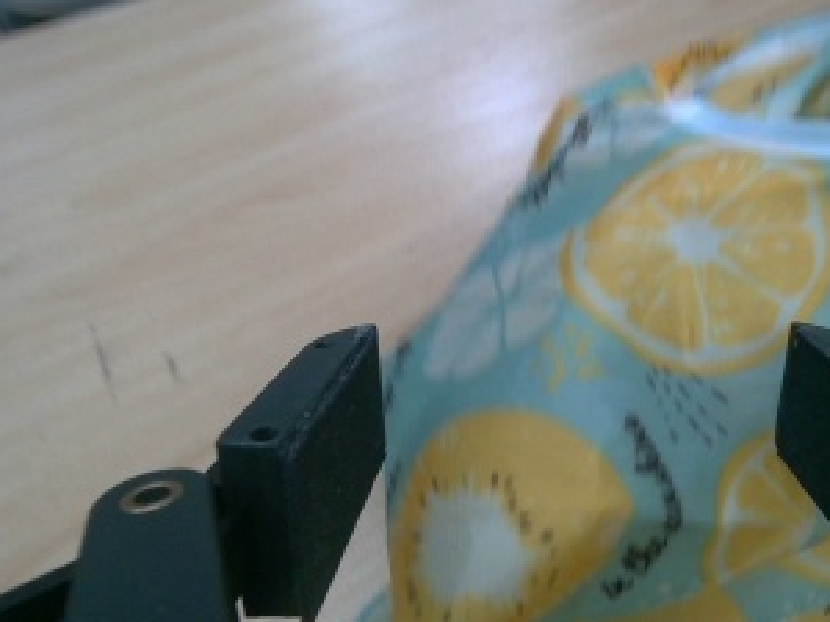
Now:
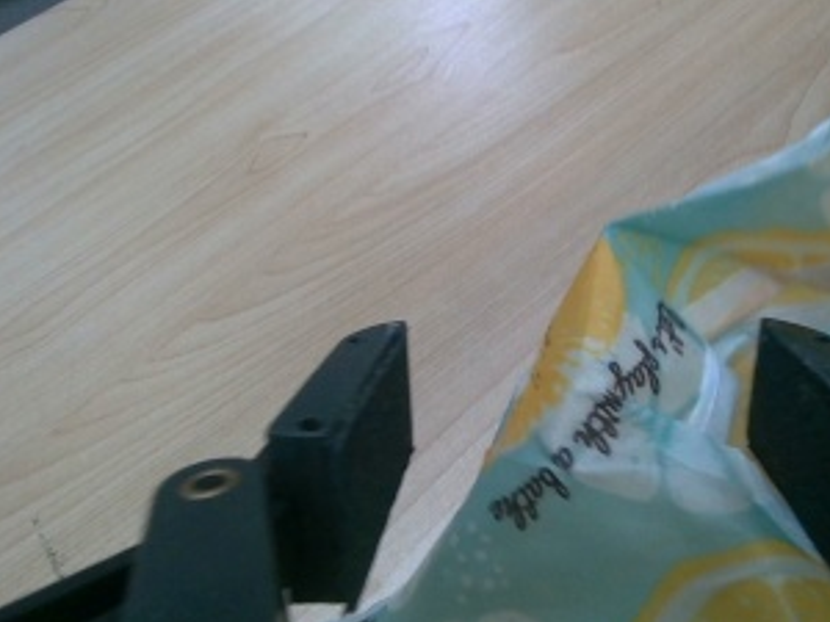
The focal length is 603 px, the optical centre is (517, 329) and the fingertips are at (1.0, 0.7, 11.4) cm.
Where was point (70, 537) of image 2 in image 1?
[120, 341]
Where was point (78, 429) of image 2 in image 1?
[144, 265]
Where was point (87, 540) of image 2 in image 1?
[134, 345]
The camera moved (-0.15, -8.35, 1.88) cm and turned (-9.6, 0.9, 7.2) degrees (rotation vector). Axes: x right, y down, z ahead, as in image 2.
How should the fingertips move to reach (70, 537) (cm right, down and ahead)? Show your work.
In image 1: (120, 341)
Lens distortion: small
Corrected for the turn = (120, 341) rotated by (9.6, -0.9, -7.2) degrees = (103, 291)
Parallax in y = 291 - 537 = -246 px
Pixels from centre = 291 - 329 = -38 px
Depth = (focal length · move down - pixels from centre · move ahead) / parallax = (603 · (-8.35) - (-38) · 1.88) / (-246) = (-5035.05 - (-71.44)) / (-246) = -4963.61 / (-246) = 20.2 cm
Right of the camera ≈ -15.2 cm
Down from the camera ≈ 7.1 cm
From the fingertips = (right, down, depth) - fingertips = (-15.2, 7.1, 20.2) - (1.0, 0.7, 11.4) = (-16.2, 6.4, 8.8) cm
Is that point where the fingertips would close? no
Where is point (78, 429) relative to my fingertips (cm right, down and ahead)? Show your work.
In image 1: (144, 265)
Lens distortion: small
Corrected for the turn = (144, 265) rotated by (9.6, -0.9, -7.2) degrees = (109, 210)
Parallax in y = 210 - 429 = -219 px
Pixels from centre = 210 - 329 = -119 px
Depth = (focal length · move down - pixels from centre · move ahead) / parallax = (603 · (-8.35) - (-119) · 1.88) / (-219) = (-5035.05 - (-223.72)) / (-219) = -4811.33 / (-219) = 22.0 cm
Right of the camera ≈ -16.2 cm
Down from the camera ≈ 3.7 cm
From the fingertips = (right, down, depth) - fingertips = (-16.2, 3.7, 22.0) - (1.0, 0.7, 11.4) = (-17.2, 3.0, 10.6) cm
Is that point where the fingertips would close? no
